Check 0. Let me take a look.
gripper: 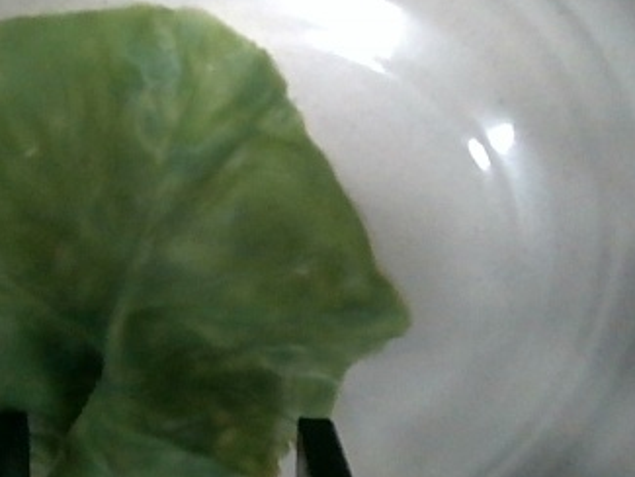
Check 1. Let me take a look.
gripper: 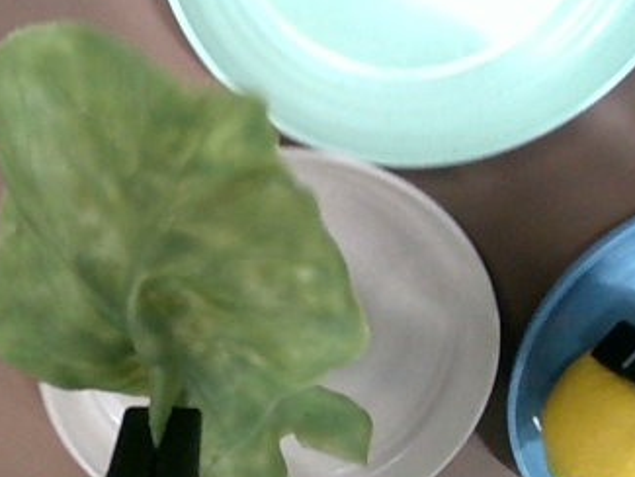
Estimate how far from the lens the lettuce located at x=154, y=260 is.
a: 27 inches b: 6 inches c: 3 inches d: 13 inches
b
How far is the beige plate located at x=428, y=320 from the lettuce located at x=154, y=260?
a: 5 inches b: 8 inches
b
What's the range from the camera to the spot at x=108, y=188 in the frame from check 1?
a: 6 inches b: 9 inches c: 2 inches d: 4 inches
a
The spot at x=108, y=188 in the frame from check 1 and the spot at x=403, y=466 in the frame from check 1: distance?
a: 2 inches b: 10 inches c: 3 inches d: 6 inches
b
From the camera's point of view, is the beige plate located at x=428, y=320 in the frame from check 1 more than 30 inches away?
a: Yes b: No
b
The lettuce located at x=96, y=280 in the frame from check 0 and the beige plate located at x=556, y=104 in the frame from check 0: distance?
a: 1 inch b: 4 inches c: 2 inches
b
